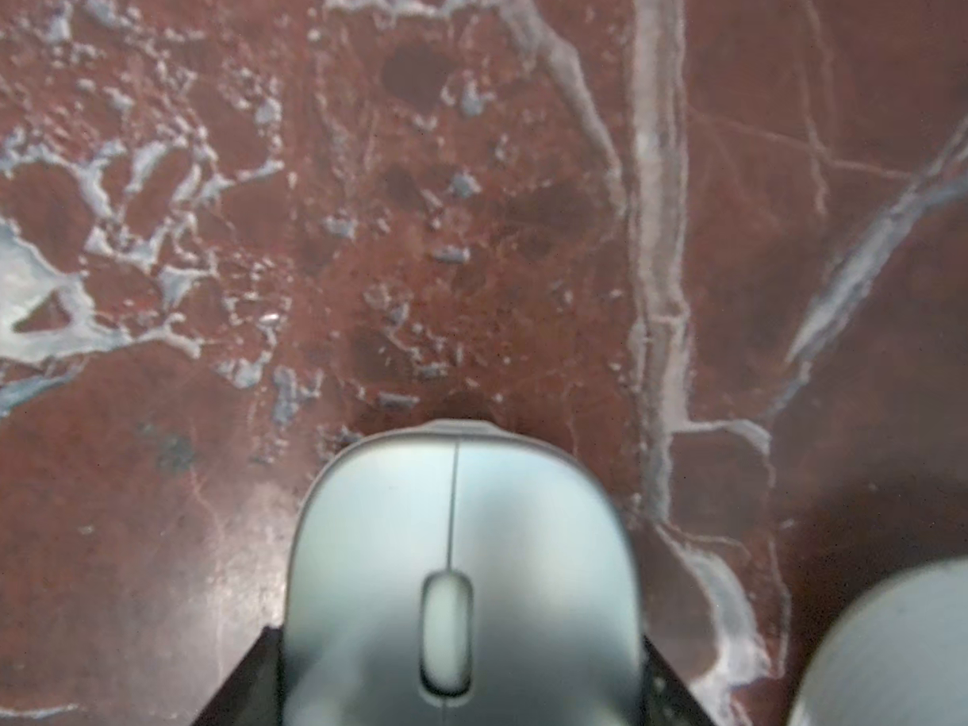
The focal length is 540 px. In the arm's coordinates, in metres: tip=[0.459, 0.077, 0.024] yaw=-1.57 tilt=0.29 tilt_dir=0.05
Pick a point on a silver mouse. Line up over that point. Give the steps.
Silver mouse: pixel (464, 615)
Going straight down, the gripper lands at: (452, 657)
Error right in the picture ≈ 0.002 m
Error up in the picture ≈ 0.017 m
Picture right, in the arm's axes = (cos(yaw), sin(yaw)) = (cos(-1.57), sin(-1.57)) = (0.001, -1.000)
Picture up, in the arm's axes = (-sin(yaw), cos(yaw)) = (1.000, 0.001)
Move = error right × picture right + error up × picture up = 0.002 × (0.001, -1.000) + 0.017 × (1.000, 0.001) = (0.017, -0.002) m
Goal = tip + move = (0.459, 0.077) + (0.017, -0.002) = (0.476, 0.075) m
Length of the move = √(0.017² + (-0.002)²) = 0.017 m
Lined up before the move (within 0.02 m)? 0.017 < 0.02, so yes
